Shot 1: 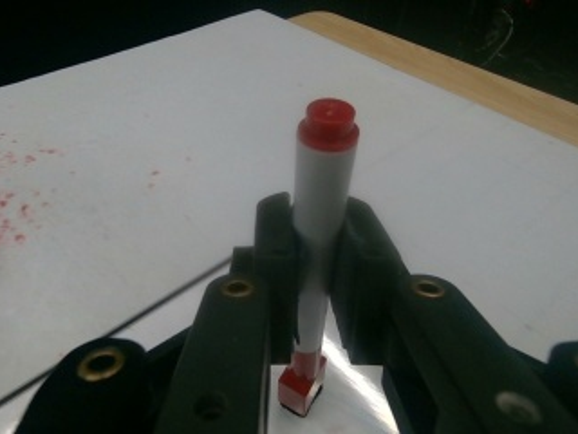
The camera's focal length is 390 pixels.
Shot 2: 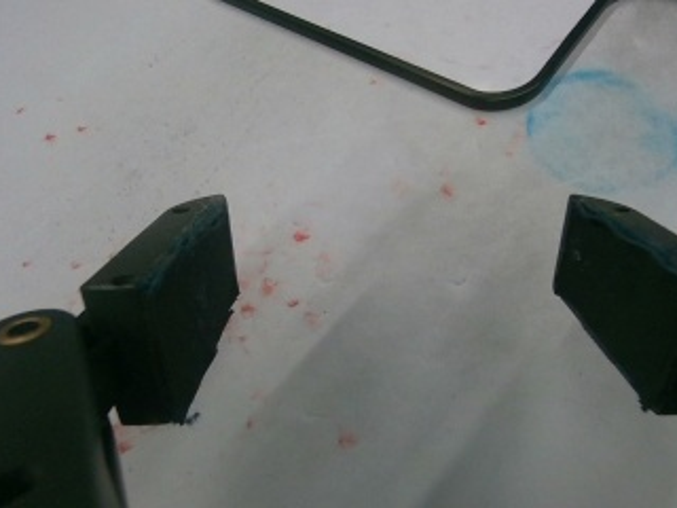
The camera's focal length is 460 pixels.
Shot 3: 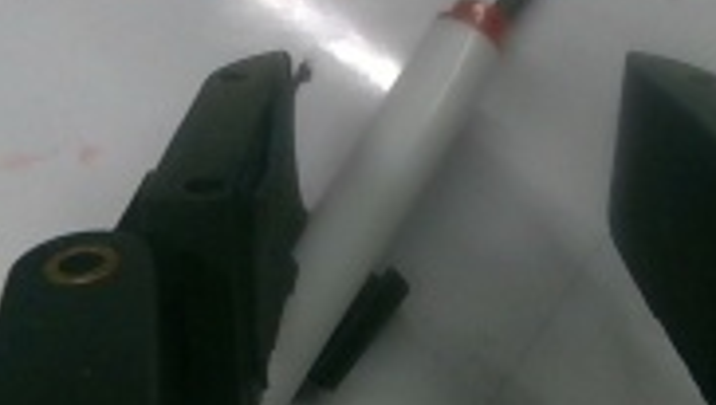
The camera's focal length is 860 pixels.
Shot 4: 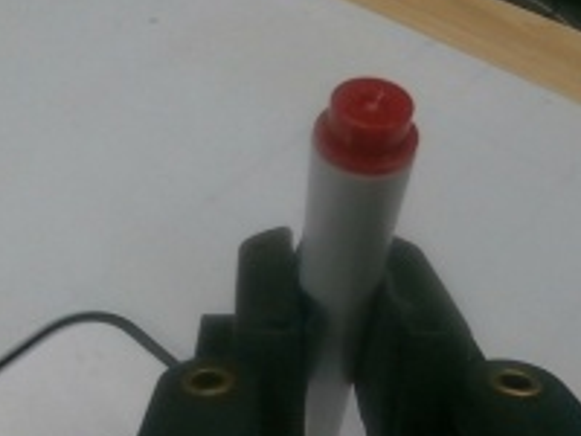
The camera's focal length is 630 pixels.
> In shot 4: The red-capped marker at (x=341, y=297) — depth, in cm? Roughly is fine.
Around 9 centimeters
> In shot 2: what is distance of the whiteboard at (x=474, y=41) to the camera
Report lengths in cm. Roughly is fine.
Around 16 centimeters
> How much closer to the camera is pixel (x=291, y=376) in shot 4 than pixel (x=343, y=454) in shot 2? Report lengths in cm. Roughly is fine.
3 centimeters
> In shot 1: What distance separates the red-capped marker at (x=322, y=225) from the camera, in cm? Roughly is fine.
Around 8 centimeters
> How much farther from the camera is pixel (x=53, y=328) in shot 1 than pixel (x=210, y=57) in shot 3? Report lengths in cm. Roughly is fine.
4 centimeters
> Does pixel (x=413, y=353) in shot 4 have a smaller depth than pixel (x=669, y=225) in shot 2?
Yes
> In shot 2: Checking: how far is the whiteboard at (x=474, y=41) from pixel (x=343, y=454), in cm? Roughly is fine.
Around 14 centimeters
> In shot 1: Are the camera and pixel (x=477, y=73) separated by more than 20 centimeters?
Yes
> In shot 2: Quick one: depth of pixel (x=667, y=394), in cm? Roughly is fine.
Around 7 centimeters
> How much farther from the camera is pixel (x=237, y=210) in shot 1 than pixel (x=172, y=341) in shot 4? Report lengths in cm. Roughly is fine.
4 centimeters
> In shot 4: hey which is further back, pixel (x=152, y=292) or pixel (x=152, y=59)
Pixel (x=152, y=59)
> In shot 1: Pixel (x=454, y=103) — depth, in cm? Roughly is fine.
Around 31 centimeters
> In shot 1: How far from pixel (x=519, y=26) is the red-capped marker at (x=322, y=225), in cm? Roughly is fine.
Around 184 centimeters
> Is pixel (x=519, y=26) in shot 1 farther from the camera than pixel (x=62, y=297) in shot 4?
Yes
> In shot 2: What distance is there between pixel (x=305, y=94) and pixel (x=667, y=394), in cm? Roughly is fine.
Around 14 centimeters
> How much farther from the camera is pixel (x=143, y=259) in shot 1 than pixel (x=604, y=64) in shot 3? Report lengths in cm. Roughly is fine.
7 centimeters
